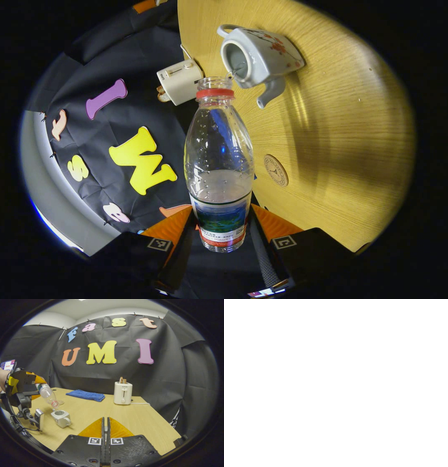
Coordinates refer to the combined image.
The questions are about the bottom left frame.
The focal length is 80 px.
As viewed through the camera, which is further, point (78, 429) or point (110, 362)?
point (110, 362)

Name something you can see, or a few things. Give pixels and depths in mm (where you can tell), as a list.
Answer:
- folded blue cloth (86, 395): 612 mm
- red neck ring (54, 404)
- pale wood-grain table (101, 416)
- small white toaster (123, 392): 490 mm

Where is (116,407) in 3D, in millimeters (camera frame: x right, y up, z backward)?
(28, -179, -452)

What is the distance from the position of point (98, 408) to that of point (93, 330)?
107.8 cm

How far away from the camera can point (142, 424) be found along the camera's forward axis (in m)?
0.254

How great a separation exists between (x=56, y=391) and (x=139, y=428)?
2.898 ft

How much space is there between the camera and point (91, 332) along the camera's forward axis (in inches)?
30.73

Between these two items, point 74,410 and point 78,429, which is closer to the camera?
point 78,429

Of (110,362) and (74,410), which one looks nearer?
(74,410)

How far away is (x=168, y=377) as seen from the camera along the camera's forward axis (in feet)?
1.815

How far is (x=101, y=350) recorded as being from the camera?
0.743 m

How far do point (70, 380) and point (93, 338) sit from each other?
684 mm

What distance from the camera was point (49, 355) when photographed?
0.841 m

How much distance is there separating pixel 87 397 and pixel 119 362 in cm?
46.8

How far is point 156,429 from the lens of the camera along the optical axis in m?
0.200

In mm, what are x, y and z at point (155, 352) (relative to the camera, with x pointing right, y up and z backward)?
(421, 332, -563)

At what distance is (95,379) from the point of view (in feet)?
2.511

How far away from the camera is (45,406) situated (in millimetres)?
297
